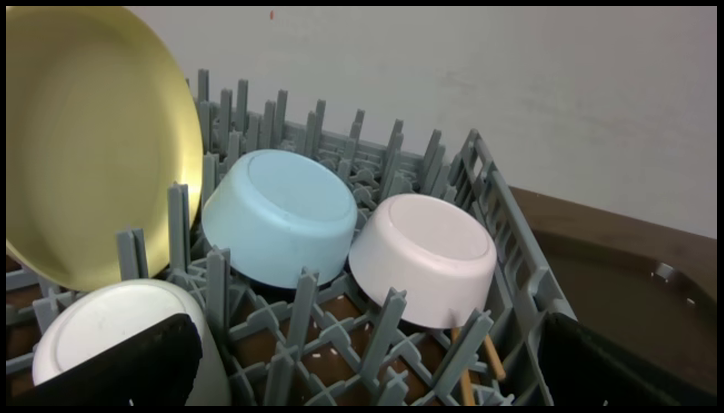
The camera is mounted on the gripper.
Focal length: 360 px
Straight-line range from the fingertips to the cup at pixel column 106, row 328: 10.8 centimetres.
